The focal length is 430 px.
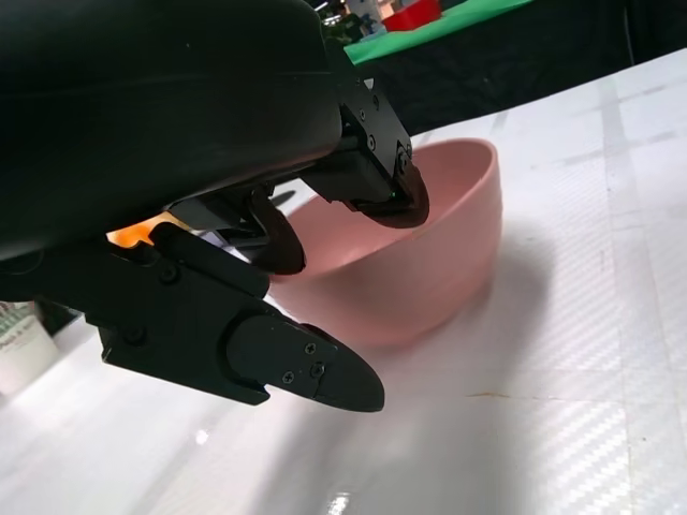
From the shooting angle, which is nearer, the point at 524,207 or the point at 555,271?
the point at 555,271

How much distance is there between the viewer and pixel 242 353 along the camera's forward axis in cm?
9.7

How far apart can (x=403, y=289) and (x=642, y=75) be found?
0.34m

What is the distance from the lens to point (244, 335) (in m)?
0.10

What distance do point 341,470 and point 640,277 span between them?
0.13 meters

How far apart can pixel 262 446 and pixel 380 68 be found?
2.242ft

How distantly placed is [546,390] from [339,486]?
7.4 centimetres

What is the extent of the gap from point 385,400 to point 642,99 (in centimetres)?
29.7

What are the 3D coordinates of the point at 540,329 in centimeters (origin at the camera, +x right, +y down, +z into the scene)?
(7.1, 2.7, 15.9)

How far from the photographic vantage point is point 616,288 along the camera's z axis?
159 millimetres

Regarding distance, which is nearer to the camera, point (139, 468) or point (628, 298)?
point (628, 298)

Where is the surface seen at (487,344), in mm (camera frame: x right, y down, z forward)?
(54, 34, 164)

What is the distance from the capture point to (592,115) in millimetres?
323

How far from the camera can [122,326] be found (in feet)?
0.27

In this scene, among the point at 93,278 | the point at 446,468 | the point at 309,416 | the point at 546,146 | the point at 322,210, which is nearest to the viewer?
the point at 93,278

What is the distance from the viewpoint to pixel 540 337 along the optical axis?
0.510 ft

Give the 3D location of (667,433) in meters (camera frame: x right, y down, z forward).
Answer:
(0.081, 0.045, 0.108)

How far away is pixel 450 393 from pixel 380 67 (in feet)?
2.23

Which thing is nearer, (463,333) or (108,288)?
(108,288)

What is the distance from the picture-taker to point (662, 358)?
0.413ft

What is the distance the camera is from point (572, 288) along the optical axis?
0.557ft

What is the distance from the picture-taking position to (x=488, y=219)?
158mm

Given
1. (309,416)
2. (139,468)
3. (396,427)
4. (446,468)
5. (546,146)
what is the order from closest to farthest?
(446,468) → (396,427) → (309,416) → (139,468) → (546,146)
